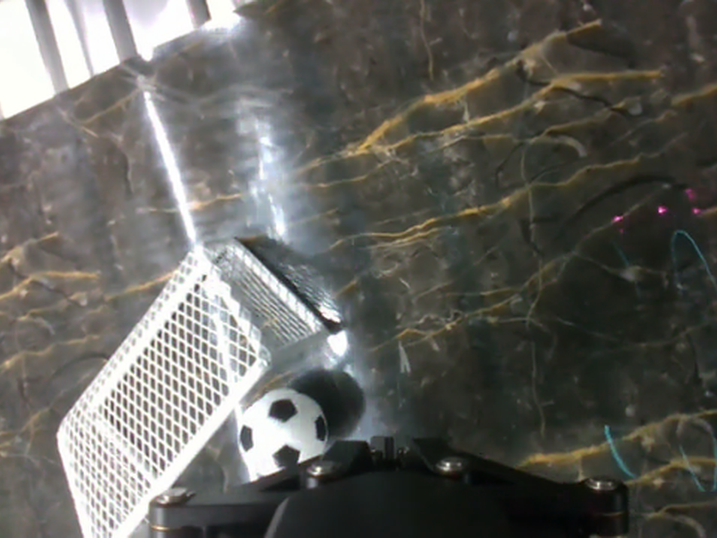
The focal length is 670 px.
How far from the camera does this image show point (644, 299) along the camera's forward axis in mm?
244

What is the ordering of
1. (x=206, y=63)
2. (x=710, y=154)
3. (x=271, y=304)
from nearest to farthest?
(x=710, y=154) < (x=271, y=304) < (x=206, y=63)

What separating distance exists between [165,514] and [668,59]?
0.22 metres

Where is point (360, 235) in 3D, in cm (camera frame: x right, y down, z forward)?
(0.1, -1.4, 27.8)

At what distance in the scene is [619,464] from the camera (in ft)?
0.83

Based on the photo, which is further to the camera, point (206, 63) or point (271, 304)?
point (206, 63)

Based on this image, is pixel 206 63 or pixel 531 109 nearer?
pixel 531 109

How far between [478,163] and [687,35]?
0.09 metres

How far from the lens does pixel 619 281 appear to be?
0.806 ft

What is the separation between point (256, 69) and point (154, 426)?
6.40 inches

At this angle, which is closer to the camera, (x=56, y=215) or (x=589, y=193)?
(x=589, y=193)

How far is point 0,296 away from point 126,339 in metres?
0.07

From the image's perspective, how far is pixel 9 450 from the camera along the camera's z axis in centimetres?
34.8

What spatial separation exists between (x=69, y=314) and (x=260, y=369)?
0.14 m

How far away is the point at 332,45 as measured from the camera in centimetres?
27.5

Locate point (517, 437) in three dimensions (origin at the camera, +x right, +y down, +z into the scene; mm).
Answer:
(63, 66, 263)

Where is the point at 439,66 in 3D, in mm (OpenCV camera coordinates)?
(32, -79, 262)

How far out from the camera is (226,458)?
0.31 m

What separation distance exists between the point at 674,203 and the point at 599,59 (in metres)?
0.06

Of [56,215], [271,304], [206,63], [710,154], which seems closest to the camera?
[710,154]

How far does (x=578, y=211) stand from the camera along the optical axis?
0.25 meters

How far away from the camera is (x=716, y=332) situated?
23.6 cm

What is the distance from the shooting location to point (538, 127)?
0.823ft
